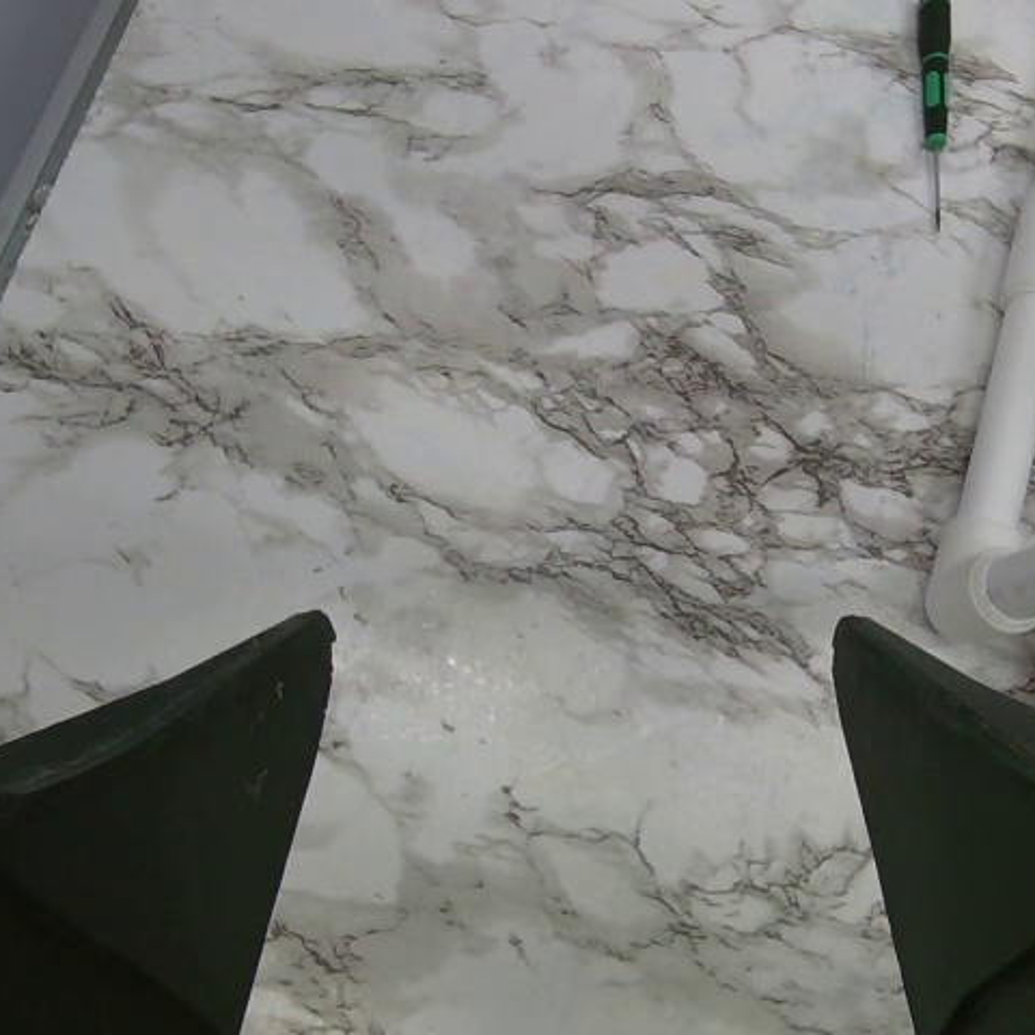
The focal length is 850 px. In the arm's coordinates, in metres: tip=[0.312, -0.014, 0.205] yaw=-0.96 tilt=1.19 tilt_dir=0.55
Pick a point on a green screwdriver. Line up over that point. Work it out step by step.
Green screwdriver: at (936, 117)
Going straight down, the gripper lands at: (527, 727)
Error right in the image ≈ 0.200 m
Error up in the image ≈ 0.307 m
Image right, in the arm's axes = (cos(yaw), sin(yaw)) = (cos(-0.96), sin(-0.96)) = (0.574, -0.819)
Image up, in the arm's axes = (-sin(yaw), cos(yaw)) = (0.819, 0.574)
Move = error right × image right + error up × image up = 0.200 × (0.574, -0.819) + 0.307 × (0.819, 0.574) = (0.366, 0.012) m
Goal = tip + move = (0.312, -0.014) + (0.366, 0.012) = (0.678, -0.002) m
Distance to move = √(0.366² + 0.012²) = 0.366 m
Lined up before moving (within 0.02 m)? 0.366 ≥ 0.02, so no
